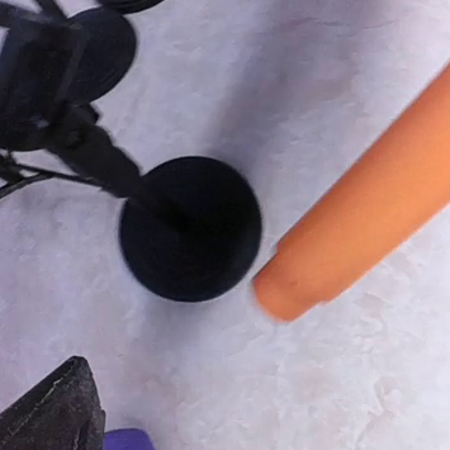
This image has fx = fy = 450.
### Is the gap between the fingertips and the tripod stand seen at x=192, y=212 smaller than 20 inches? True or false?
true

